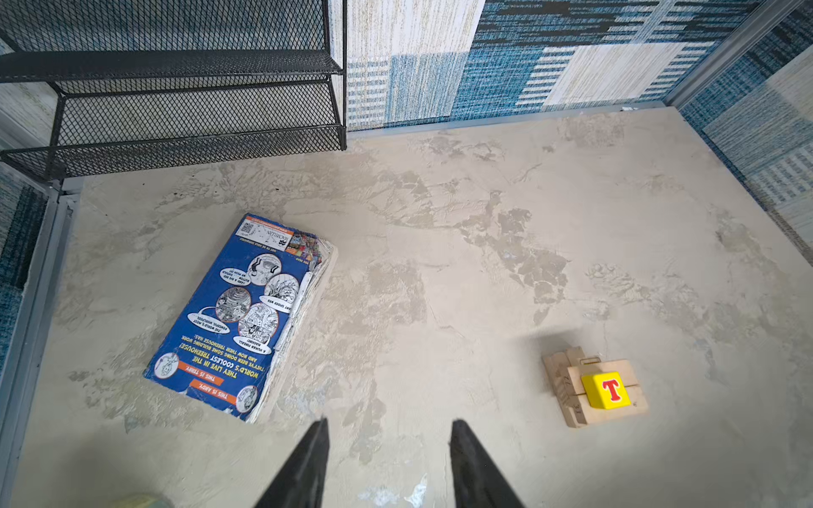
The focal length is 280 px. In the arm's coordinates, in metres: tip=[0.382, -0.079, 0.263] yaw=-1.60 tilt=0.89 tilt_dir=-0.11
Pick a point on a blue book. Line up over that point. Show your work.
Blue book: at (237, 316)
Spot straight below the gripper: (365, 389)
Error right in the image ≈ -0.142 m
Error up in the image ≈ 0.069 m
Image right, in the arm's axes = (cos(yaw), sin(yaw)) = (cos(-1.60), sin(-1.60)) = (-0.029, -1.000)
Image up, in the arm's axes = (-sin(yaw), cos(yaw)) = (1.000, -0.029)
Move = error right × image right + error up × image up = -0.142 × (-0.029, -1.000) + 0.069 × (1.000, -0.029) = (0.073, 0.140) m
Target = tip + move = (0.382, -0.079) + (0.073, 0.140) = (0.455, 0.061) m
Length of the move = √(0.073² + 0.140²) = 0.158 m
Lined up before moving (within 0.02 m)? 0.158 ≥ 0.02, so no
